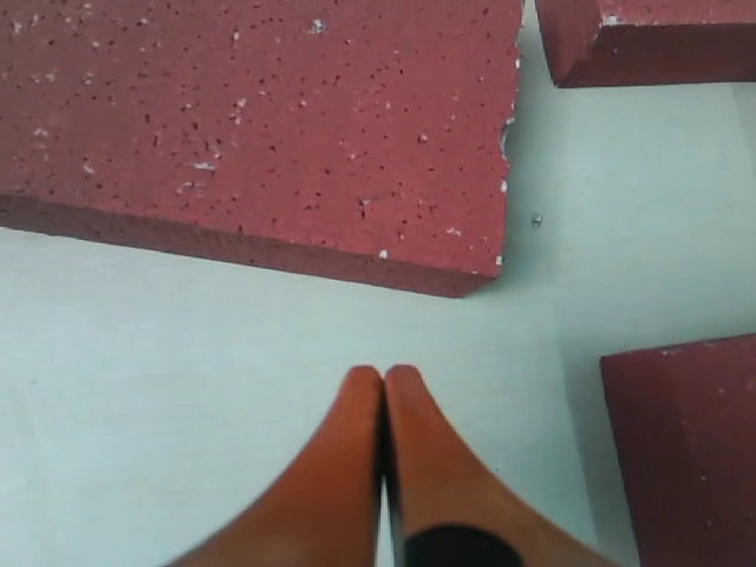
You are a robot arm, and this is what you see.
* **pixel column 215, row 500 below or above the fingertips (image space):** below
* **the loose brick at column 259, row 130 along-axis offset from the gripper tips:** 10.0 centimeters
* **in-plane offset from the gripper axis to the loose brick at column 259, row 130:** left: 4.2 centimeters, up: 4.3 centimeters
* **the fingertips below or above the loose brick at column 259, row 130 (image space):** below
